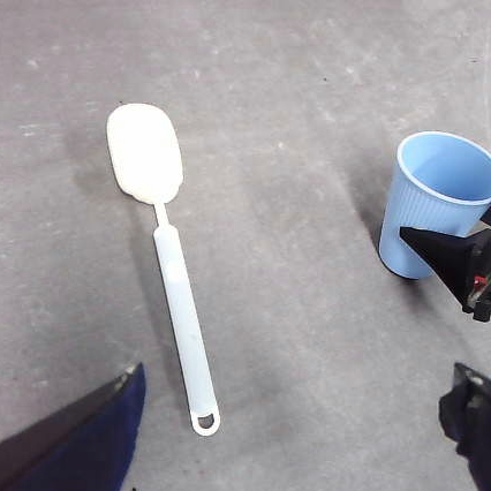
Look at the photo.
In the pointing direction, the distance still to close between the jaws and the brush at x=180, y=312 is 24.0cm.
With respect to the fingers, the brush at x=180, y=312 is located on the left.
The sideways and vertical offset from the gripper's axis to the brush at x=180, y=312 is 8.8cm to the left and 8.9cm down.
